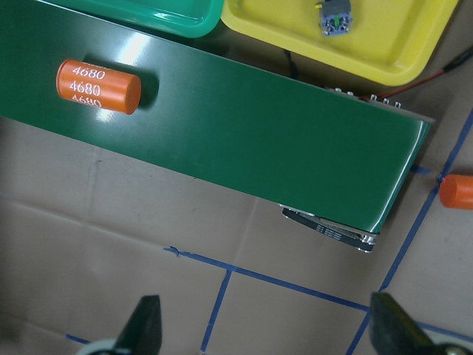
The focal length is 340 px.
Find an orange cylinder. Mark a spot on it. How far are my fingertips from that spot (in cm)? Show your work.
Where the fingertips would meet: at (264, 303), depth: about 16.0 cm
Orange cylinder: at (83, 83), depth: about 37.9 cm
Ahead = object depth - fingertip depth = 37.9 - 16.0 = 21.9 cm
Right of the fingertips: about -18.6 cm
Down from the fingertips: about -16.2 cm
Distance = sqrt(ahead^2 + right^2 + down^2) = sqrt(21.9^2 + (-18.6)^2 + (-16.2)^2) = 33.0 cm
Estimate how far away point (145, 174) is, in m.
0.517
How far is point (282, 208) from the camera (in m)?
0.513
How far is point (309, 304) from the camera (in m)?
0.562
